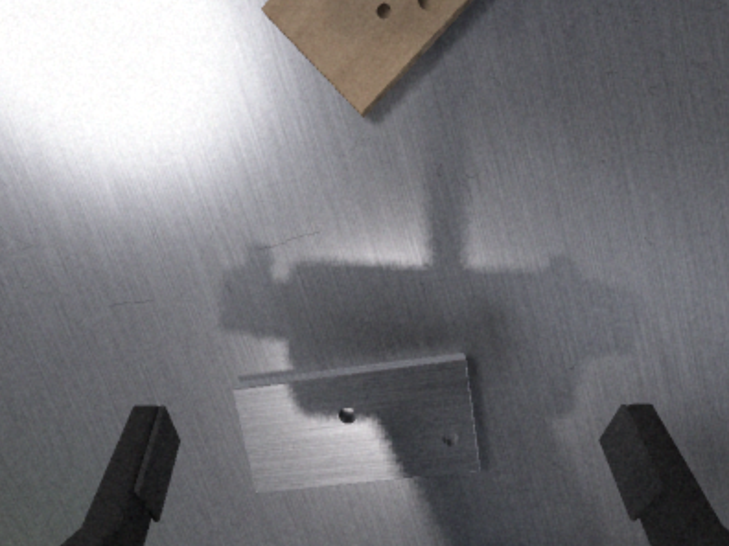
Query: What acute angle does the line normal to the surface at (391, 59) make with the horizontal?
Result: 90 deg
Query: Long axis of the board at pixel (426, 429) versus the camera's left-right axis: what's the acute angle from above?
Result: 9 deg
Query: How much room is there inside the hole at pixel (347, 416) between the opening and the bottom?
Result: 0.3 inches
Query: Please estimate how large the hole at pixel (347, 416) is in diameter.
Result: 0.3 inches
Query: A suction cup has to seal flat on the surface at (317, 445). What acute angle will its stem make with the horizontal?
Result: 90 deg
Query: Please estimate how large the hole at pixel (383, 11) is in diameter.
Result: 0.2 inches
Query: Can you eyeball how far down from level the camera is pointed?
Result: 81 deg
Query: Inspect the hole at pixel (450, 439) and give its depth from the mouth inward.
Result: 0.2 inches
